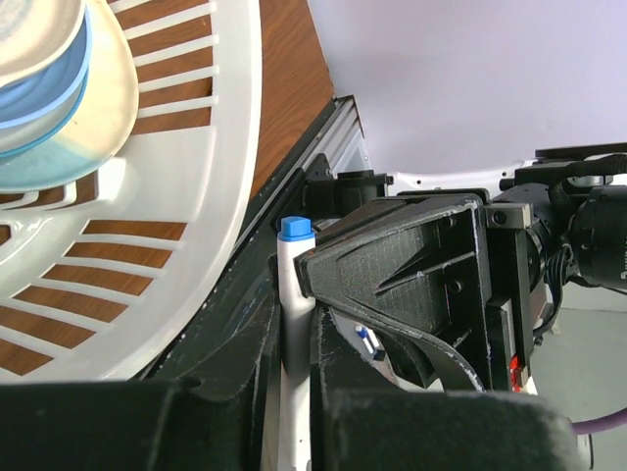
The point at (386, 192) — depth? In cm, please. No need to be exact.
about 53 cm
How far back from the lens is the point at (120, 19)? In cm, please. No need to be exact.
about 30 cm
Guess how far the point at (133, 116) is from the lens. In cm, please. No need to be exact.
about 29 cm
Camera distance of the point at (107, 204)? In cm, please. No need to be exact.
about 29 cm
